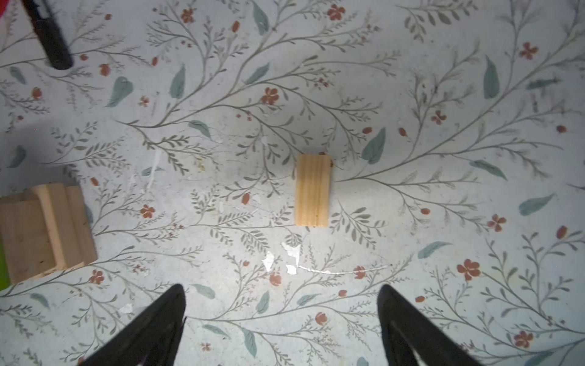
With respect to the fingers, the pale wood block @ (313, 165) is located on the right.
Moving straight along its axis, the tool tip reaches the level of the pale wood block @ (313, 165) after 10.4 cm.
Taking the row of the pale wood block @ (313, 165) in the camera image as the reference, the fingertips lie below it.
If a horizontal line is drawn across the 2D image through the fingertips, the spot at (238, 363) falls below it.
